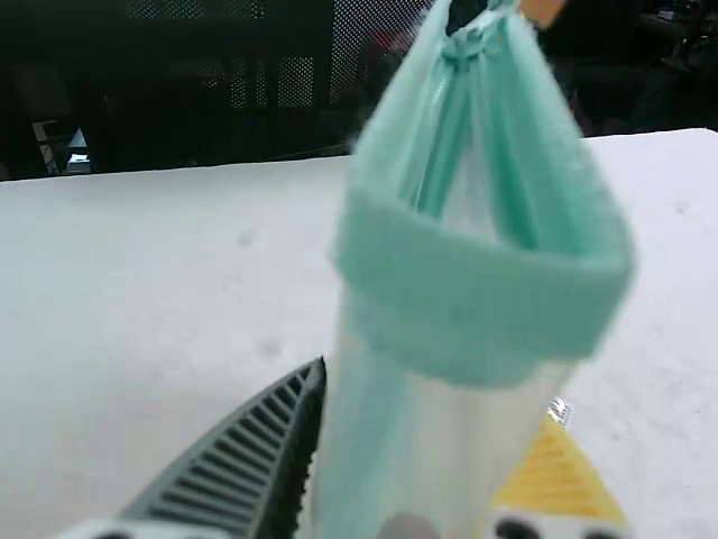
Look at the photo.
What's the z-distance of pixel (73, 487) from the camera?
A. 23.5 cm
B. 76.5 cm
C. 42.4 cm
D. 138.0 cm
A. 23.5 cm
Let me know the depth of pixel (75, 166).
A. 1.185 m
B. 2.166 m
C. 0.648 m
C. 0.648 m
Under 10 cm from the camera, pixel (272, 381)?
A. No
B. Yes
A. No
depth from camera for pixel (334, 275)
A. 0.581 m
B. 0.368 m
B. 0.368 m
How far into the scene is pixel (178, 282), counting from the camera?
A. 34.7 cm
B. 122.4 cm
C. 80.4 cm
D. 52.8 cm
A. 34.7 cm
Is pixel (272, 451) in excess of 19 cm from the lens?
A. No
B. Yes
A. No
